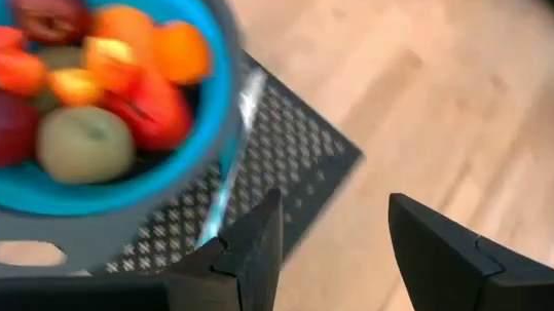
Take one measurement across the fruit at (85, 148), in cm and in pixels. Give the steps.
Physical span ~ 4.3 cm
Opposite edges: (82, 107), (88, 183)
Span in pixels = sqrt((88 - 82)**2 + (183 - 107)**2) = 76 px
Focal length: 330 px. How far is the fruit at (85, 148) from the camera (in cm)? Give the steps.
Distance = focal length * physical span / span in pixels = 330 * 4.3 / 76 = 18.7 cm
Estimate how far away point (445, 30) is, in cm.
54.4
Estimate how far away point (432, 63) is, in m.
0.523
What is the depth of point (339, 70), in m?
0.481
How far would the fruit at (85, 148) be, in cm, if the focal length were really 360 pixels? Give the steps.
Distance = focal length * physical span / span in pixels = 360 * 4.3 / 76 = 20.4 cm
